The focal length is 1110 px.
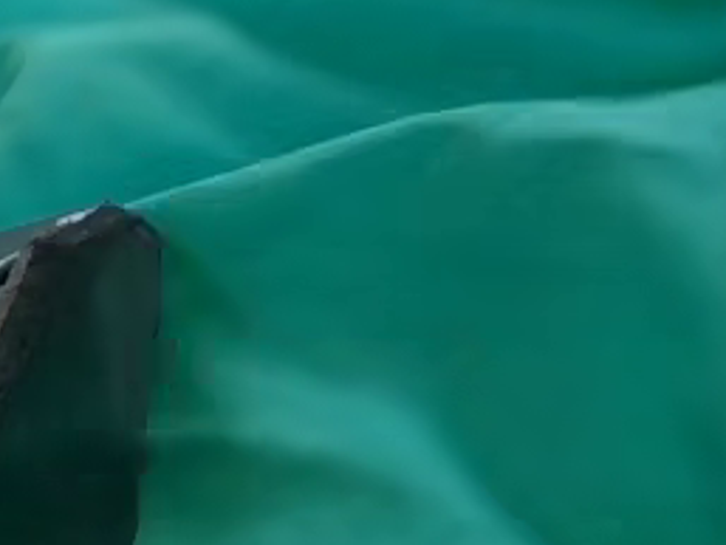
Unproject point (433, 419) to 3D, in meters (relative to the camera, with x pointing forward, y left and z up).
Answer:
(0.099, -0.006, -0.013)

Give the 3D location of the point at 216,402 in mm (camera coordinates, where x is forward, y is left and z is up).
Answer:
(99, 13, -11)

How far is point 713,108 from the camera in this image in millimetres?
117

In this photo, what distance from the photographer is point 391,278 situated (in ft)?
0.345

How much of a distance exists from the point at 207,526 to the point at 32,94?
5.3cm

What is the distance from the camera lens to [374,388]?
101 mm

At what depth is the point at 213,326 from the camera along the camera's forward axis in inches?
4.07

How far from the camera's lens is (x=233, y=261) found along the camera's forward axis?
10.6 cm

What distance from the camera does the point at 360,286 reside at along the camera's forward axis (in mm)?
105

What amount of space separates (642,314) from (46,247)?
0.052m

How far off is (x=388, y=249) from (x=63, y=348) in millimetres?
36

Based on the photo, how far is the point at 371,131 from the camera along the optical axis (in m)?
0.110

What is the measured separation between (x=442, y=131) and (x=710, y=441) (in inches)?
1.49

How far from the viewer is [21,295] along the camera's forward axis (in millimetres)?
77

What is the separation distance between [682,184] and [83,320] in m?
0.057

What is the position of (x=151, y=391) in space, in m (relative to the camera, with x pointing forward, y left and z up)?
(0.097, 0.018, -0.010)

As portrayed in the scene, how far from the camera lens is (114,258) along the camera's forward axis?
8.8 cm
